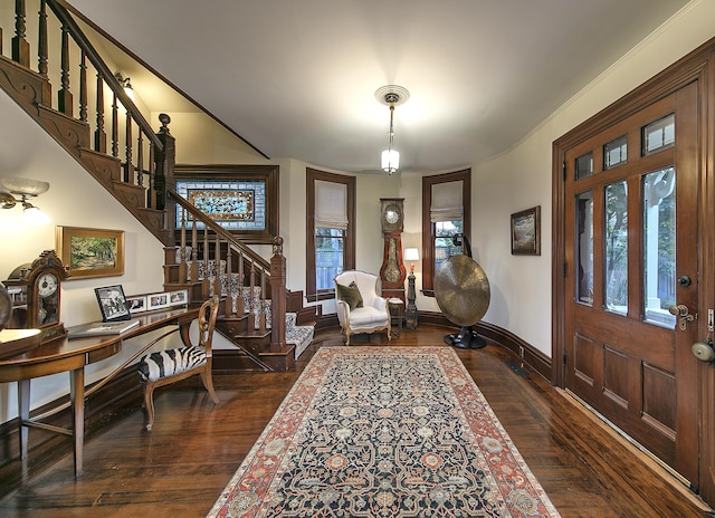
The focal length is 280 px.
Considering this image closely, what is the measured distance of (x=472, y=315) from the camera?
343 cm

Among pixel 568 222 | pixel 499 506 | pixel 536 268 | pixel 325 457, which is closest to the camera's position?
pixel 499 506

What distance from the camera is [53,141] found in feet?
6.09

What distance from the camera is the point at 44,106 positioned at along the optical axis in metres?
1.77

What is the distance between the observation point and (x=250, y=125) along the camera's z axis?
2.99m

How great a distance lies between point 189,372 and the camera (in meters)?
2.20

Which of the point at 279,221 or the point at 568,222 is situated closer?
the point at 568,222

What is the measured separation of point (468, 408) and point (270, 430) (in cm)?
151

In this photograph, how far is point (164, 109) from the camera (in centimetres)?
403

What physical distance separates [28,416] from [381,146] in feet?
12.6

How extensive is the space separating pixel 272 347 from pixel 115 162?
216cm

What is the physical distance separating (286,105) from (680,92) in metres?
2.69

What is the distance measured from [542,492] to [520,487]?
0.33 feet

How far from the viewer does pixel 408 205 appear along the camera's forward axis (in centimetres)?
493

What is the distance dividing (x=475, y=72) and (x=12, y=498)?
12.3 ft

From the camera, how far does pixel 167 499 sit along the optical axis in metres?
1.43

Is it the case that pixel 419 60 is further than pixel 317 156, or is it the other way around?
pixel 317 156

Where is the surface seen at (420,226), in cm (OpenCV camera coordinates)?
(111, -58, 490)

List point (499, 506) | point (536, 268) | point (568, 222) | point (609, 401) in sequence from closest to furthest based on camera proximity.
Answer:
point (499, 506)
point (609, 401)
point (568, 222)
point (536, 268)

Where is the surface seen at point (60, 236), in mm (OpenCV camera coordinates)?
(-1993, -154, 1879)

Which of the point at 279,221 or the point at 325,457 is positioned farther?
the point at 279,221

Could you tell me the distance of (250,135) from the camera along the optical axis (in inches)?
128

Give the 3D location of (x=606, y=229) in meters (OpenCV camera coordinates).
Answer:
(1.86, -0.22, 2.10)
